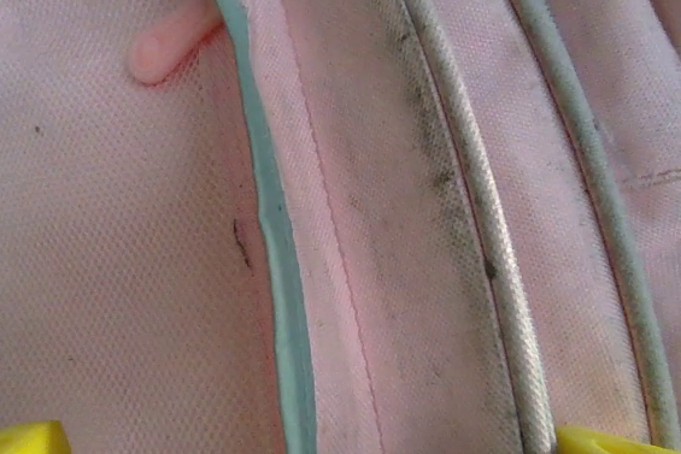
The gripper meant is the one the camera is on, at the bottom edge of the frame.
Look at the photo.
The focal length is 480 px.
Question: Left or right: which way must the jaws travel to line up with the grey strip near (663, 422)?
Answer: right

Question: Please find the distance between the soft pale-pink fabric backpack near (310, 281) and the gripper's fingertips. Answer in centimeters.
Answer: 3.5 cm

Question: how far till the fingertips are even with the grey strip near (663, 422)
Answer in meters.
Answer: 0.009 m

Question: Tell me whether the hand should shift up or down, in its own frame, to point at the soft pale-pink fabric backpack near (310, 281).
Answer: up

